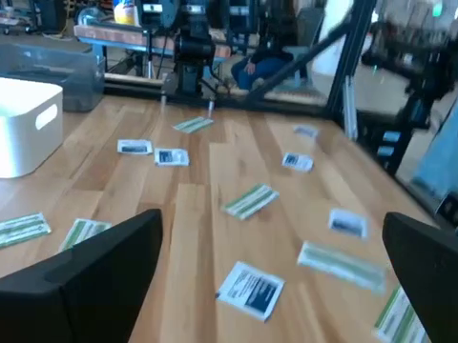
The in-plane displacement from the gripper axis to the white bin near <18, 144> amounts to 11.0 inches left and 1.3 inches down.
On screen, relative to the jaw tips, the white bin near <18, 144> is higher.
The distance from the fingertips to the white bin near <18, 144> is 14.6 inches.
